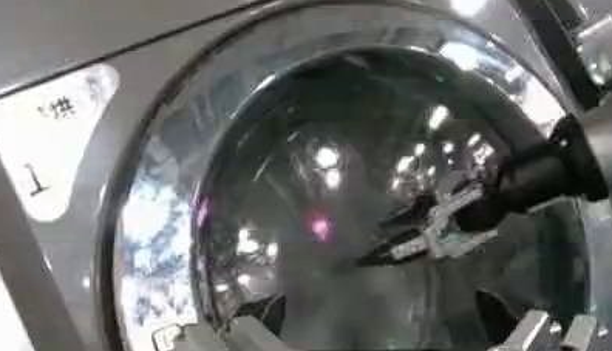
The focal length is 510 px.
depth of pixel [8, 39]: 497mm
pixel [23, 87] ↔ pixel [410, 78] distance: 372mm
pixel [23, 87] distance from viewpoint: 489mm
